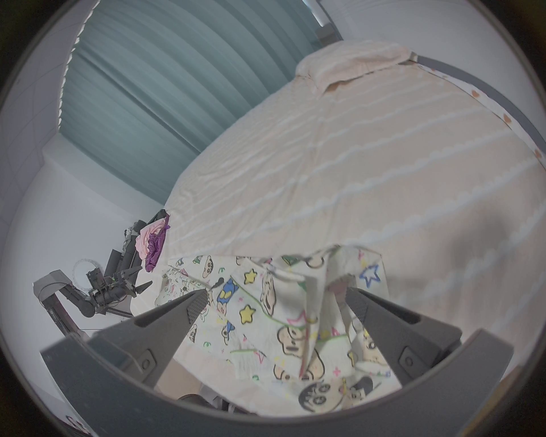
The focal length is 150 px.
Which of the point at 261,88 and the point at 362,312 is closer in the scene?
the point at 362,312

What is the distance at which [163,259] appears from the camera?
0.579 metres

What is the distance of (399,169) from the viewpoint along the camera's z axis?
16.6 centimetres

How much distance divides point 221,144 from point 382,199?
1010mm

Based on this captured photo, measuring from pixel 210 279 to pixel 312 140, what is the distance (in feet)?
1.278

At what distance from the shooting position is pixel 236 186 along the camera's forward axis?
43.0cm

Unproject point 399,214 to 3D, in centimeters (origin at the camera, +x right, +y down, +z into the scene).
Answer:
(15.5, -0.6, 14.6)

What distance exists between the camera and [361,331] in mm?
112

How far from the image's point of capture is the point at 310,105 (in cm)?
40.6

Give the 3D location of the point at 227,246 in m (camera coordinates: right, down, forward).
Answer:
(-0.101, 0.061, 0.316)

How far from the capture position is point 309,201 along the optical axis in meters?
0.242

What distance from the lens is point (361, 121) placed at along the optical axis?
0.248 meters

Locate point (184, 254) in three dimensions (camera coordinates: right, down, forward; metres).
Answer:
(-0.299, 0.120, 0.443)

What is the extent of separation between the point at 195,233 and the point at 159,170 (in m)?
2.000

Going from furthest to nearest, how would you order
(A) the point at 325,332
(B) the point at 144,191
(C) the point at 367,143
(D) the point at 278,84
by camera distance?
(B) the point at 144,191 > (D) the point at 278,84 > (C) the point at 367,143 > (A) the point at 325,332

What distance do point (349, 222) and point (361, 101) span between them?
34.0 cm

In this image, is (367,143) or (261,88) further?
(261,88)

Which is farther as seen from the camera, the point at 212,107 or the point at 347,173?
the point at 212,107

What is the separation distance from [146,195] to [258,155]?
2800 mm

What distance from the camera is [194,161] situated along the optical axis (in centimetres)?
126.3

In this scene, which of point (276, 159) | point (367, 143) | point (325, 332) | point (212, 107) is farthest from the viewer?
point (212, 107)

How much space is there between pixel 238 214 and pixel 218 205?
0.428 ft

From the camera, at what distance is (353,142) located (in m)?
0.238
